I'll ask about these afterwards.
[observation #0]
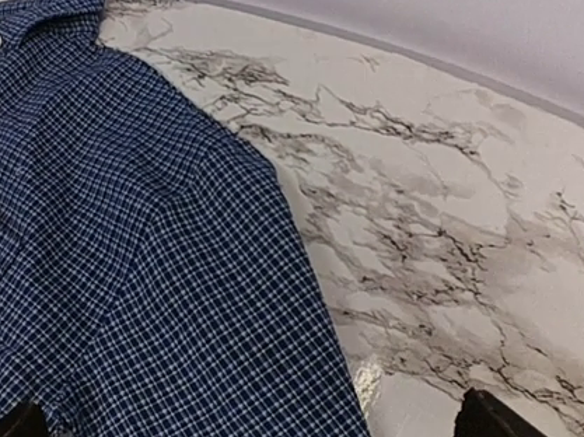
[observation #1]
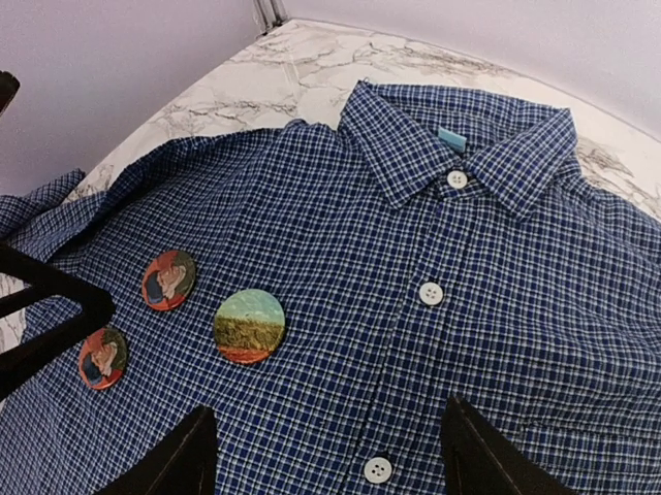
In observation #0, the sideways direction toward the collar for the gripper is left.
